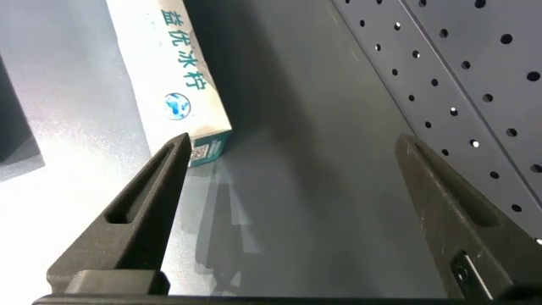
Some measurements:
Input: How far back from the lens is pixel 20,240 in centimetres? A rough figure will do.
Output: roughly 16cm
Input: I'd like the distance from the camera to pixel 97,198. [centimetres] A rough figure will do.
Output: roughly 17cm
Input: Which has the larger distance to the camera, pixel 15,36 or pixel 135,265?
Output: pixel 15,36
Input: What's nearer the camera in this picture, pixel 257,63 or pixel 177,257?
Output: pixel 177,257
